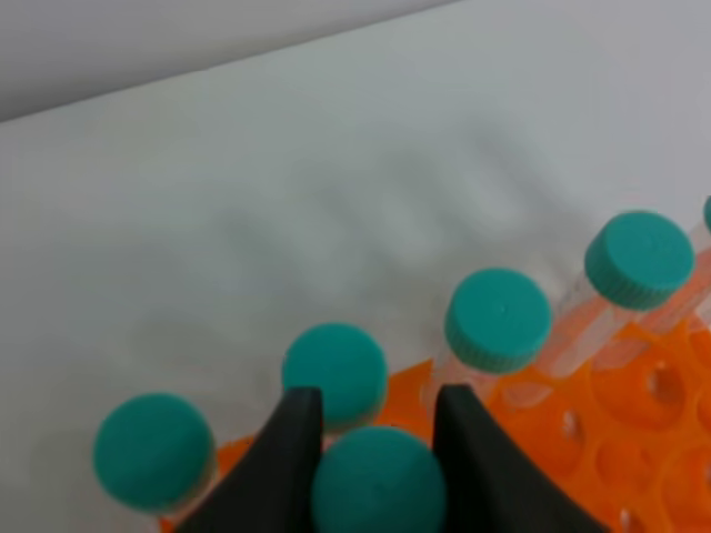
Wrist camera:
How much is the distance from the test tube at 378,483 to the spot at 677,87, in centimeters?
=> 34.3
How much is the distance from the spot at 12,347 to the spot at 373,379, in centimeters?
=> 18.2
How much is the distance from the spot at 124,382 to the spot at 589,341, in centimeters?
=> 16.9
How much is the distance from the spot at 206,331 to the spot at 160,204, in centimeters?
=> 6.4
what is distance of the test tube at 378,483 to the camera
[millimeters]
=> 102
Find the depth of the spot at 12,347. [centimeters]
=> 25.9
